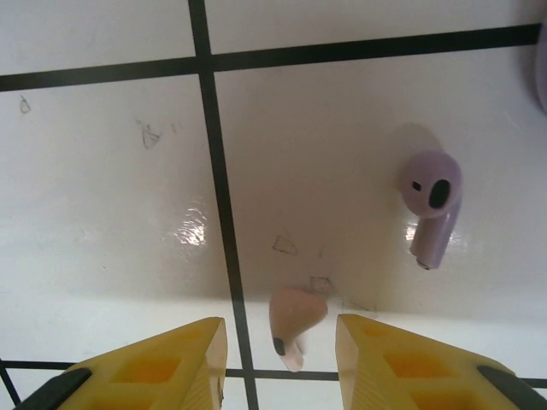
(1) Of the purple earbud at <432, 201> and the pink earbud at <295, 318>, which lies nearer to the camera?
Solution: purple earbud
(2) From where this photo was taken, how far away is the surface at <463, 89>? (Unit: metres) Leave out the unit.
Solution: 0.077
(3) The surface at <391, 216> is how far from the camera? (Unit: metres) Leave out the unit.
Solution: 0.091
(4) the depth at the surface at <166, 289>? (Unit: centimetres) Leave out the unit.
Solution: 10.8
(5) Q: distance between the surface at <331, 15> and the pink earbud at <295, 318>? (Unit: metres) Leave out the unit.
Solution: 0.076
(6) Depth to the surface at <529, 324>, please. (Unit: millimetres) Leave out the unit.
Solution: 98
